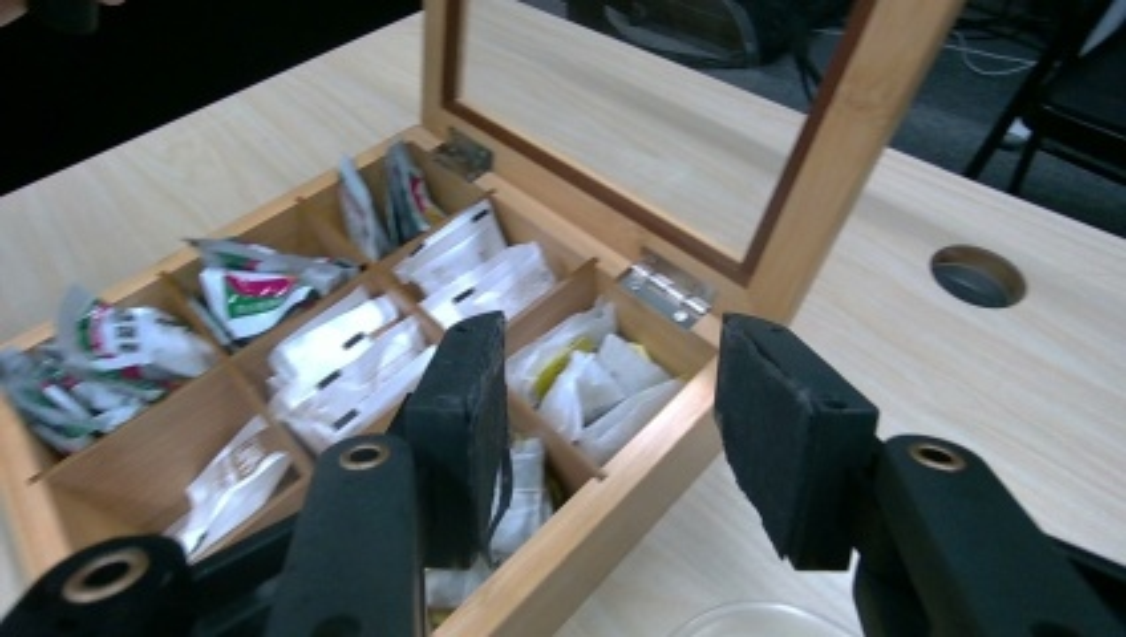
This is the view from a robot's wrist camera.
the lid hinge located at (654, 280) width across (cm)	1.9
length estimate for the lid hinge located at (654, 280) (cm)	3.8
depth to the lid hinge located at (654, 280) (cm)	24.2
